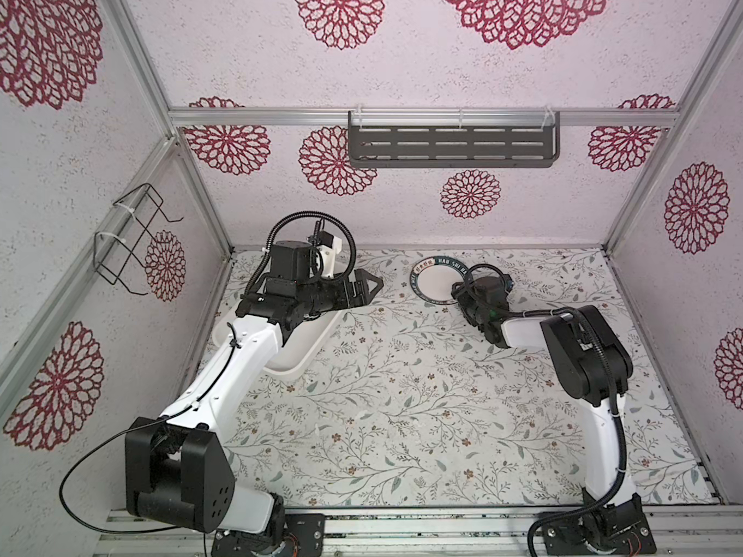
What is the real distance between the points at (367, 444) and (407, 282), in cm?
45.9
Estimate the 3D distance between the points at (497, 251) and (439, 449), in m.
0.63
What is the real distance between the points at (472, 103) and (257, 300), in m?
0.69
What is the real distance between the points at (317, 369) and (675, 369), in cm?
89.0
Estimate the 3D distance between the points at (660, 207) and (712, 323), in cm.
33.4
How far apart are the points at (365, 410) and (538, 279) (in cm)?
61.4
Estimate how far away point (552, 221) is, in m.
1.23
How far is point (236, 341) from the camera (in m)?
0.53
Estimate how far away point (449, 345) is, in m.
1.03
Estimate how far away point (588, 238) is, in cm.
127.4
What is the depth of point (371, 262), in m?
1.22
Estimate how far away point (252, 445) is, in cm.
86.7
